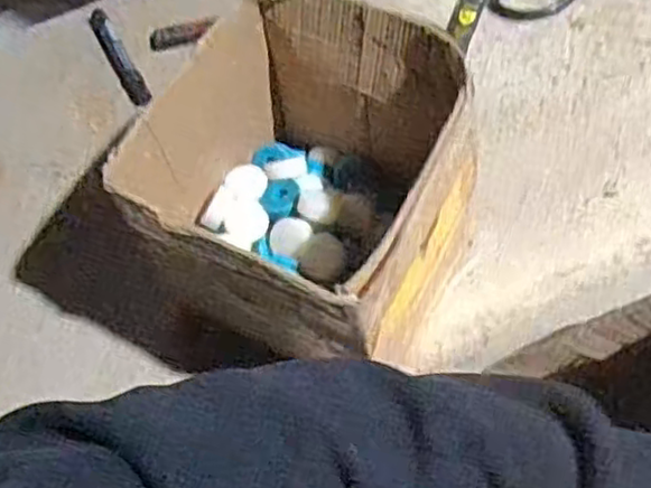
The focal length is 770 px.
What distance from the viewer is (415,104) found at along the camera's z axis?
0.57 metres

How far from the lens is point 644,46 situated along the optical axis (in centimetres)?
72.7

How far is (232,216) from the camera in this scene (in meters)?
0.60

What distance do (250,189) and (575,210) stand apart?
27.3cm

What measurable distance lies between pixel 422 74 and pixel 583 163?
20.4 centimetres

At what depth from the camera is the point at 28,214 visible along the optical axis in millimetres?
725

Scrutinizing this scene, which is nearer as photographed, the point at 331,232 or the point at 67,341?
the point at 331,232

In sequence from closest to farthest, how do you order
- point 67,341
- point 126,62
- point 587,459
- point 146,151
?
point 587,459 → point 146,151 → point 67,341 → point 126,62

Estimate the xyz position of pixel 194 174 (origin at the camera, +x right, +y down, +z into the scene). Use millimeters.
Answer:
(-96, -51, 595)

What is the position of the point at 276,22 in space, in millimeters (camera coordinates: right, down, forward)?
(-34, -158, 581)

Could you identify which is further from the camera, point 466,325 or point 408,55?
point 466,325

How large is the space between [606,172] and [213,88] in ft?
1.11

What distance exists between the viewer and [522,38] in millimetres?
746

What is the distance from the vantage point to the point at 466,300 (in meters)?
0.62

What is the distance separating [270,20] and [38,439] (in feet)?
1.27

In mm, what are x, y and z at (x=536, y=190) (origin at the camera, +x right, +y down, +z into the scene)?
(182, -45, 660)

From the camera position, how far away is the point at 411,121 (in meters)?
0.57

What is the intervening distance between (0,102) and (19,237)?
13.9cm

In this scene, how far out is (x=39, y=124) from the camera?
75.2cm

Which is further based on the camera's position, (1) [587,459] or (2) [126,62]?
(2) [126,62]

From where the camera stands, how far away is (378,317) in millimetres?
476

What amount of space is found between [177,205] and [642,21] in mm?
475

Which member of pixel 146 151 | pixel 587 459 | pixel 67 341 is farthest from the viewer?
pixel 67 341
